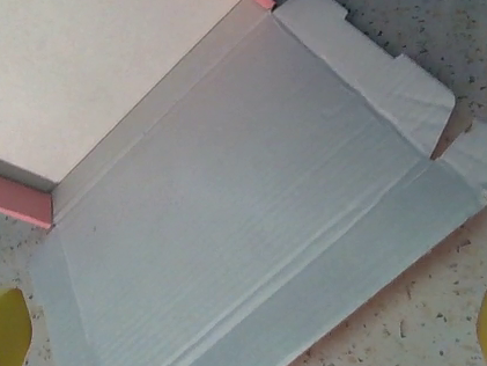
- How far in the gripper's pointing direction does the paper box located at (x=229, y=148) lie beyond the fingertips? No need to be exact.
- 15cm.
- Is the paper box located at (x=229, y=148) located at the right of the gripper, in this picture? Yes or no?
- No.
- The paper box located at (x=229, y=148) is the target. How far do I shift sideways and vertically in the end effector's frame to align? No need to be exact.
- Left by 1cm, down by 4cm.
